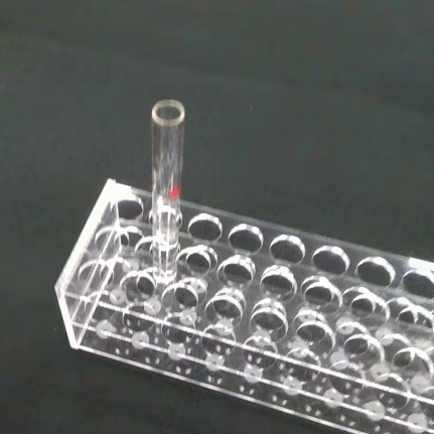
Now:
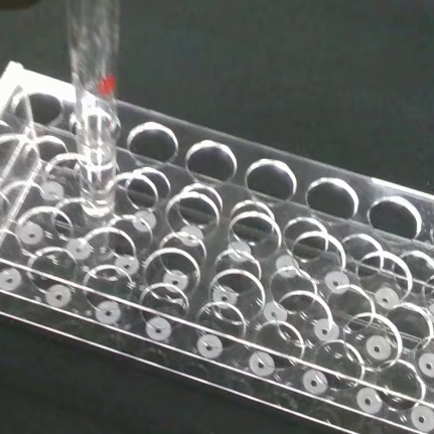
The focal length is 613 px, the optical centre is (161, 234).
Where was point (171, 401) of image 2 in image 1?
[226, 414]
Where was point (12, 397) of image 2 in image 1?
[111, 413]
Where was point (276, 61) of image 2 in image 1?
[291, 165]
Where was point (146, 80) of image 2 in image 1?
[194, 184]
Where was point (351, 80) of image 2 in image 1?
[350, 176]
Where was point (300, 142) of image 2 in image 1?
[313, 223]
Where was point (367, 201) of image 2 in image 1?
[355, 260]
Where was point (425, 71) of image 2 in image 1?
[407, 167]
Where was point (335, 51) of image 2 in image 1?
[336, 156]
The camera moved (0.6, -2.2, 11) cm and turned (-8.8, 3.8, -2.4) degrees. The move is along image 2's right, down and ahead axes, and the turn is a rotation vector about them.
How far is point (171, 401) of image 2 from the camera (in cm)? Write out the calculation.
In image 1: (226, 414)
Lens distortion: small
Without the rotation = (226, 414) rotated by (8.8, -3.8, 2.4) degrees = (178, 316)
Parallax in y = 316 - 401 = -85 px
Pixels from centre = 316 - 234 = 82 px
Depth = (focal length * move down - pixels from centre * move ahead) / parallax = (613 * (-2.2) - 82 * 11) / (-85) = (-1348.6 - 902) / (-85) = -2250.6 / (-85) = 26.5 cm
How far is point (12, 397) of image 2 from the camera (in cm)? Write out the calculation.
In image 1: (111, 413)
Lens distortion: small
Without the rotation = (111, 413) rotated by (8.8, -3.8, 2.4) degrees = (67, 312)
Parallax in y = 312 - 397 = -85 px
Pixels from centre = 312 - 234 = 78 px
Depth = (focal length * move down - pixels from centre * move ahead) / parallax = (613 * (-2.2) - 78 * 11) / (-85) = (-1348.6 - 858) / (-85) = -2206.6 / (-85) = 26.0 cm
